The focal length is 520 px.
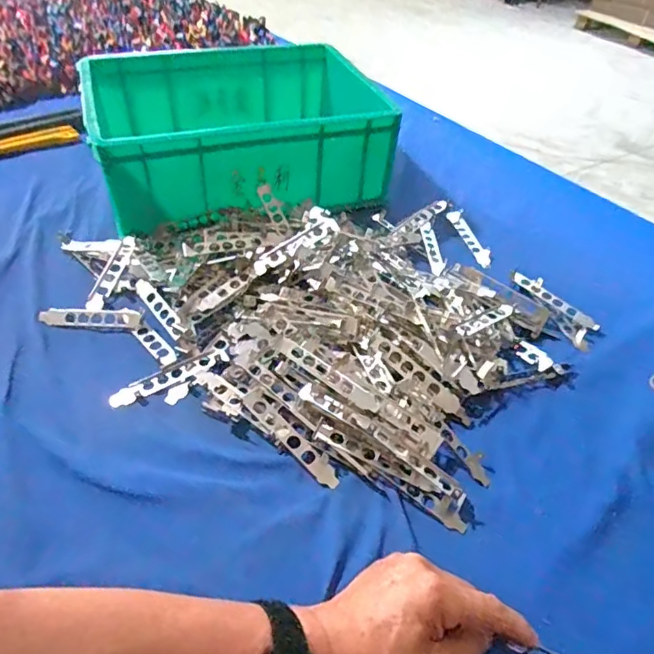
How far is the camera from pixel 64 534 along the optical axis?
42.1cm

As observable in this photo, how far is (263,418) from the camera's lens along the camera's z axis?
493mm

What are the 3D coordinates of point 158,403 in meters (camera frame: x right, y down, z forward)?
(-0.167, 0.076, 0.518)

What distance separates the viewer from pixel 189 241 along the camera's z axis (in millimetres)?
633

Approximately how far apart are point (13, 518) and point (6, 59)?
1045mm

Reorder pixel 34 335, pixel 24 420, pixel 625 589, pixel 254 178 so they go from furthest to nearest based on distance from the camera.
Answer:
pixel 254 178 → pixel 34 335 → pixel 24 420 → pixel 625 589

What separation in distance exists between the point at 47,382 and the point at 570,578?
20.16 inches

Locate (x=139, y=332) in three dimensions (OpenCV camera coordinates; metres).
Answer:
(-0.211, 0.006, 0.587)

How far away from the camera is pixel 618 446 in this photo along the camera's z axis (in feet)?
1.653

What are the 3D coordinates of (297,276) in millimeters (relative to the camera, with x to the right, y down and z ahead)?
(-36, -62, 640)

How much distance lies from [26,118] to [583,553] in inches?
43.43

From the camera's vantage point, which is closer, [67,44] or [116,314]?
[116,314]

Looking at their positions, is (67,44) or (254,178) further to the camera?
(67,44)

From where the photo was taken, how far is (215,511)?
1.450ft

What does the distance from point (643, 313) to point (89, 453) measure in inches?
25.73

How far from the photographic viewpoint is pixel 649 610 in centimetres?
39.4

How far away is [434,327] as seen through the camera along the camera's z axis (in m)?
0.566

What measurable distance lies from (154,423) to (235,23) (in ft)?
4.031

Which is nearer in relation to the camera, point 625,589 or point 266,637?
point 266,637

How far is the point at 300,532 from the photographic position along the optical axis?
0.431 metres

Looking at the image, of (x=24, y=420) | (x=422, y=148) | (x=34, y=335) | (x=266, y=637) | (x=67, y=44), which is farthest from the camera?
(x=67, y=44)

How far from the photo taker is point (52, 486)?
0.450 metres

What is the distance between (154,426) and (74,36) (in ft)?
3.731
